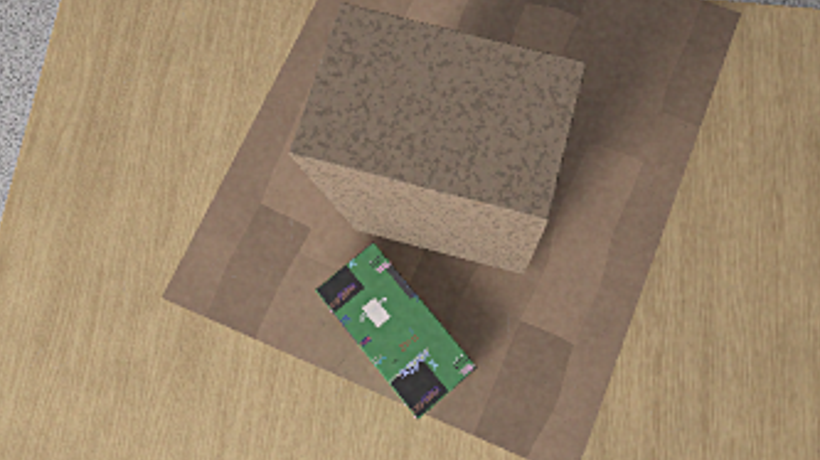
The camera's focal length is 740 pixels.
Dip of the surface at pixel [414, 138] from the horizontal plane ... 0 deg
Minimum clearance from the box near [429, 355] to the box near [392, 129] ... 0.9cm
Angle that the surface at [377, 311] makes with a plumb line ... 90 deg
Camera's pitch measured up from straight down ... 12 deg
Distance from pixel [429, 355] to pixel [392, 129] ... 22.8cm
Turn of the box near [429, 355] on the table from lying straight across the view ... 51 deg
